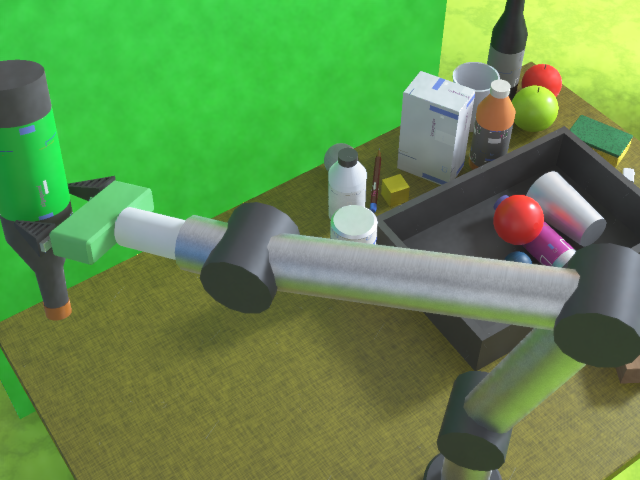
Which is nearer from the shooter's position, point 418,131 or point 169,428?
point 169,428

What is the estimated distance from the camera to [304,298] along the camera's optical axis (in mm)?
1363

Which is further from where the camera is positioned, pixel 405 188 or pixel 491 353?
pixel 405 188

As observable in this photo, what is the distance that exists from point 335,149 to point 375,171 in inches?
3.17

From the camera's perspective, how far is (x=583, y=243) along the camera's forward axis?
4.548 ft

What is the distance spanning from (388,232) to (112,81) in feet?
1.748

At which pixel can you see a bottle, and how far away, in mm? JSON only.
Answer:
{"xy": [346, 181], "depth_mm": 1385}

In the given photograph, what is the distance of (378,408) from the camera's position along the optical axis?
1240 millimetres

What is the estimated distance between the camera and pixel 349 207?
4.320 ft

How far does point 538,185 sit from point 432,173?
178 millimetres

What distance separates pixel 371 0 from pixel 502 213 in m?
0.611

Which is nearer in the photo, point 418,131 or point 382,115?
point 418,131

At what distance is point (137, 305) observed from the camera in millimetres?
1356

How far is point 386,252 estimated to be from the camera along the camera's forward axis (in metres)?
0.852

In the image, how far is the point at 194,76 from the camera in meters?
1.611

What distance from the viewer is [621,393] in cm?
125.4

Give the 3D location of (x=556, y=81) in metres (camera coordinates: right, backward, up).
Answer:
(0.412, -1.606, 0.276)

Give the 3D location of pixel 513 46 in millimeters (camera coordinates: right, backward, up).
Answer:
(325, -1545, 325)
